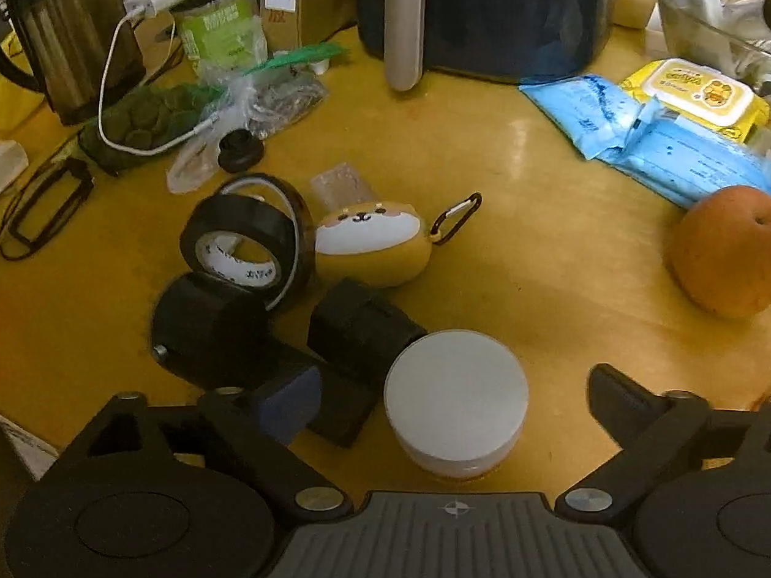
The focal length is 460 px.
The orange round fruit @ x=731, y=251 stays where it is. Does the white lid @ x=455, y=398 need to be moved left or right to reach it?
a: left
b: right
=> b: right
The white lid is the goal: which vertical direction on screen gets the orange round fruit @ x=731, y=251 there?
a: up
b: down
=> b: down
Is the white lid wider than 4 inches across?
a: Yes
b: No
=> b: No
